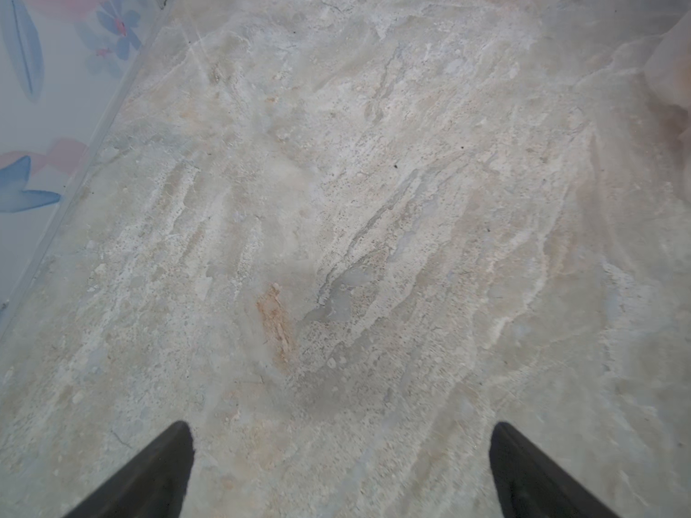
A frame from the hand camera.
The distance from the camera to the spot at (12,366) is 21.9 centimetres.
The estimated depth of the spot at (301,55) from the camera is 31.7 centimetres.
As the crow flies, the spot at (74,20) to the spot at (224,47) is 16.1 centimetres.
Looking through the camera, the spot at (311,246) is about 23.7 centimetres away.
Along the camera's viewing axis, the spot at (7,239) is 28.5 centimetres out.
The spot at (224,47) is at a depth of 32.9 centimetres.
